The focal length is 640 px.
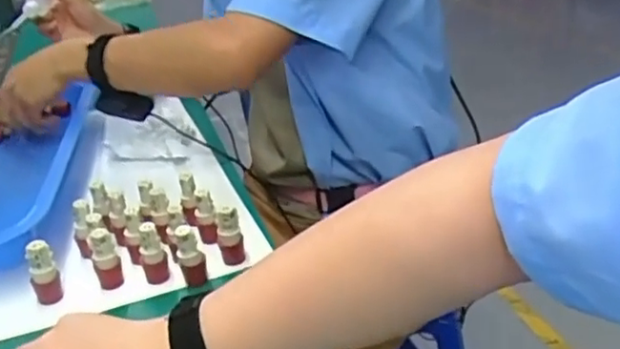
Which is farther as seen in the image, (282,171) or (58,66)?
(282,171)

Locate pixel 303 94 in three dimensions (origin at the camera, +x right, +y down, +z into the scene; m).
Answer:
(-0.008, -0.100, 0.807)

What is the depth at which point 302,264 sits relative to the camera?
1.204 feet

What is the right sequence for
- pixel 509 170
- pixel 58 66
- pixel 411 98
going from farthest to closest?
pixel 411 98 > pixel 58 66 > pixel 509 170

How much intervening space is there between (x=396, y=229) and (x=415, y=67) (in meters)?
0.539

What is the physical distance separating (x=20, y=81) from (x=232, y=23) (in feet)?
0.927

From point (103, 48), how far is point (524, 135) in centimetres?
53.3

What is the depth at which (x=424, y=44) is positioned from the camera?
0.873 meters

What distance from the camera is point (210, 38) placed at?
654mm

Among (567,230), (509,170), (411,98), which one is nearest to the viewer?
(567,230)

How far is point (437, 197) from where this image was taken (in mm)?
357

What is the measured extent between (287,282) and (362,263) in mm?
45

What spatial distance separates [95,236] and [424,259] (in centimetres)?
30.0

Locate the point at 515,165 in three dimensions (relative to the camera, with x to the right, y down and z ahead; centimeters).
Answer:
(10.4, -0.5, 32.5)

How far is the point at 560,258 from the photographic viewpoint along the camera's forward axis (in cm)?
30.9

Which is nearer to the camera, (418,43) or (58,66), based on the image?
(58,66)

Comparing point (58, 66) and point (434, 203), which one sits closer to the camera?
point (434, 203)

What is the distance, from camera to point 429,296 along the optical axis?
371 mm

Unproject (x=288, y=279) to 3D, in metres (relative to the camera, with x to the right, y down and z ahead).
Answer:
(-0.012, 0.061, 0.371)

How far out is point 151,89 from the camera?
2.360 ft

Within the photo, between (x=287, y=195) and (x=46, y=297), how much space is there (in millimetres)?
430

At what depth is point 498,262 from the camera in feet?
1.179

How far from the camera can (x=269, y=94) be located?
89.5 centimetres
